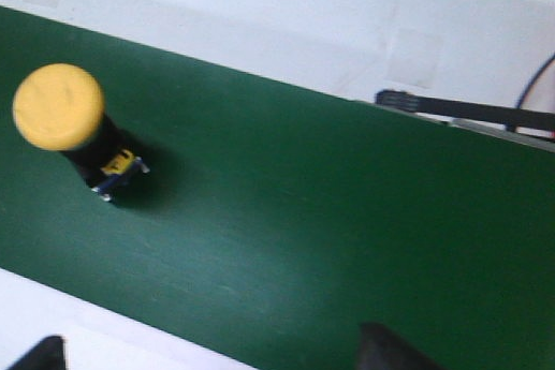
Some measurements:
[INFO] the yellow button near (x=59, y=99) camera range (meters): 0.210
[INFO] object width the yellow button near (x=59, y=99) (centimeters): 3.6
